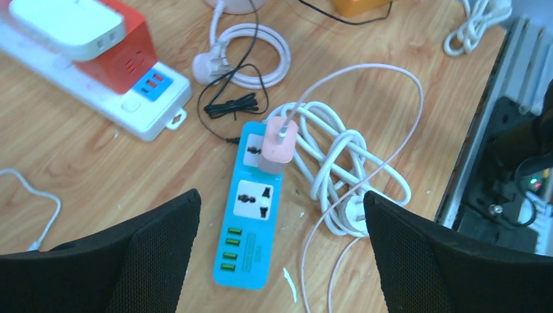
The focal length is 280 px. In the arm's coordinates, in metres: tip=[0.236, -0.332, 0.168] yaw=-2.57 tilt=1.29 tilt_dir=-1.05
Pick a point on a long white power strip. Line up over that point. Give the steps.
Long white power strip: pixel (143, 115)
Where the gripper would land: (259, 231)
Offset right in the image ~ -0.124 m
Offset up in the image ~ 0.109 m
Image right, in the arm's axes = (cos(yaw), sin(yaw)) = (cos(-2.57), sin(-2.57)) = (-0.841, -0.541)
Image up, in the arm's axes = (-sin(yaw), cos(yaw)) = (0.541, -0.841)
Move = offset right * image right + offset up * image up = -0.124 * (-0.841, -0.541) + 0.109 * (0.541, -0.841) = (0.163, -0.025) m
Target = tip + move = (0.236, -0.332) + (0.163, -0.025) = (0.399, -0.357) m
Length of the move = sqrt(0.163**2 + (-0.025)**2) = 0.165 m
Lined up before moving (within 0.02 m)? 0.165 >= 0.02, so no
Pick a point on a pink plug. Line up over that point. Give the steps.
Pink plug: pixel (279, 143)
Where the gripper would land: (259, 231)
Offset right in the image ~ 0.009 m
Offset up in the image ~ 0.068 m
Image right, in the arm's axes = (cos(yaw), sin(yaw)) = (cos(-2.57), sin(-2.57)) = (-0.841, -0.541)
Image up, in the arm's axes = (-sin(yaw), cos(yaw)) = (0.541, -0.841)
Move = offset right * image right + offset up * image up = 0.009 * (-0.841, -0.541) + 0.068 * (0.541, -0.841) = (0.029, -0.062) m
Target = tip + move = (0.236, -0.332) + (0.029, -0.062) = (0.265, -0.394) m
Length of the move = sqrt(0.029**2 + (-0.062)**2) = 0.068 m
Lined up before moving (within 0.02 m)? 0.068 >= 0.02, so no
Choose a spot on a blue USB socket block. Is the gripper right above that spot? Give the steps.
Blue USB socket block: pixel (242, 257)
Where the gripper would land: (259, 231)
Offset right in the image ~ -0.014 m
Offset up in the image ~ -0.023 m
Image right, in the arm's axes = (cos(yaw), sin(yaw)) = (cos(-2.57), sin(-2.57)) = (-0.841, -0.541)
Image up, in the arm's axes = (-sin(yaw), cos(yaw)) = (0.541, -0.841)
Move = offset right * image right + offset up * image up = -0.014 * (-0.841, -0.541) + (-0.023) * (0.541, -0.841) = (-0.001, 0.027) m
Target = tip + move = (0.236, -0.332) + (-0.001, 0.027) = (0.235, -0.305) m
Length of the move = sqrt((-0.001)**2 + 0.027**2) = 0.027 m
Lined up (within 0.02 m)? 0.027 >= 0.02, so no
